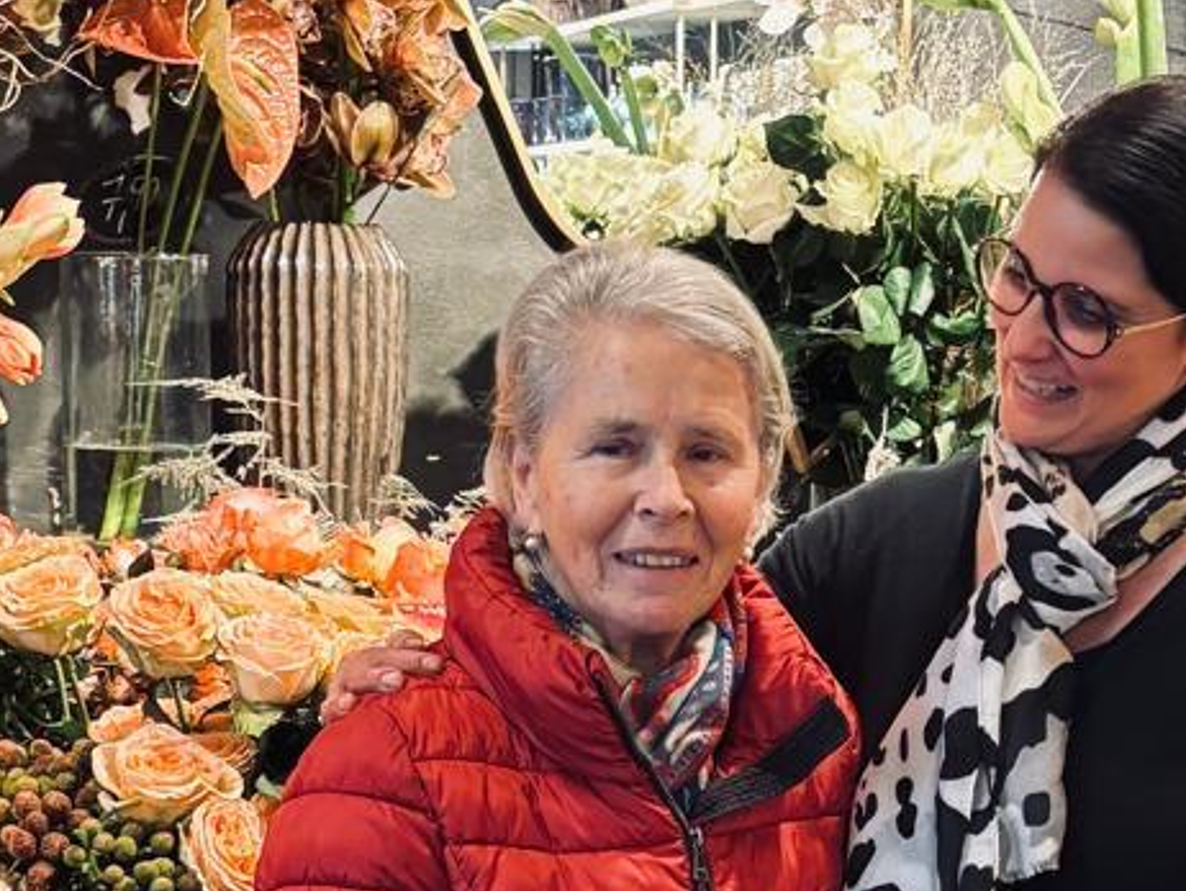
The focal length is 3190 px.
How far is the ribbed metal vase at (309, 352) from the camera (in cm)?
346.9
